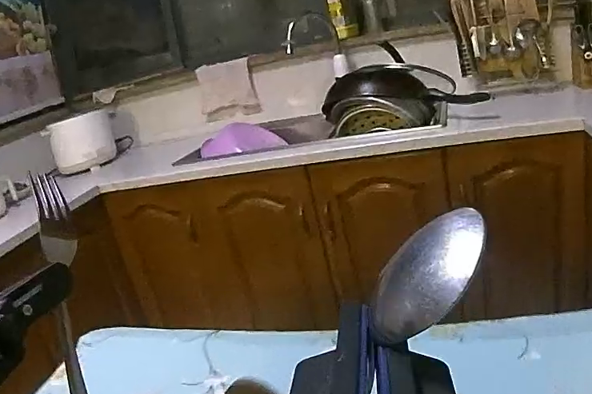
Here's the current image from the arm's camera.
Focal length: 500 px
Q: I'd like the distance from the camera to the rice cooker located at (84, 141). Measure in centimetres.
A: 159.1 centimetres.
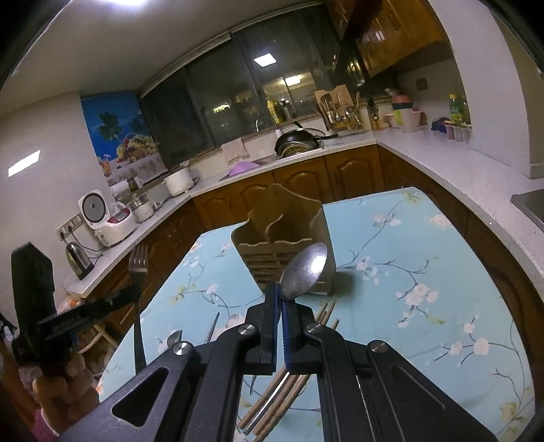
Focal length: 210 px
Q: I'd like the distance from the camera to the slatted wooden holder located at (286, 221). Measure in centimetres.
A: 35.2 centimetres.
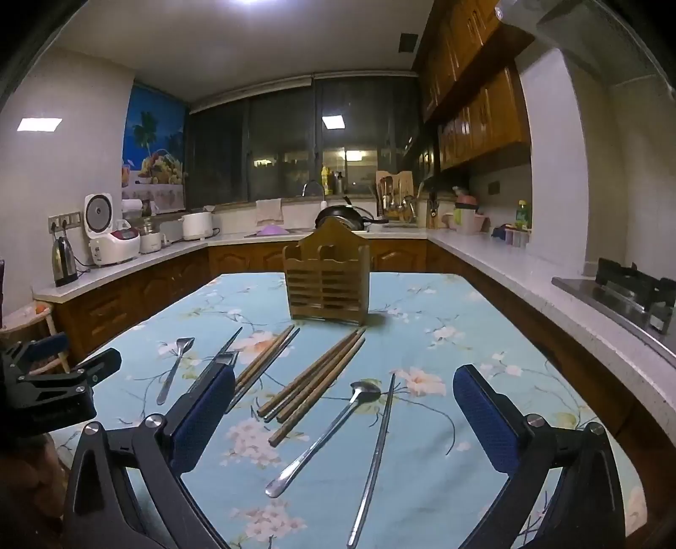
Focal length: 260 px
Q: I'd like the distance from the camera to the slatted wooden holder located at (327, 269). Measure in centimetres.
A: 44.2 centimetres.
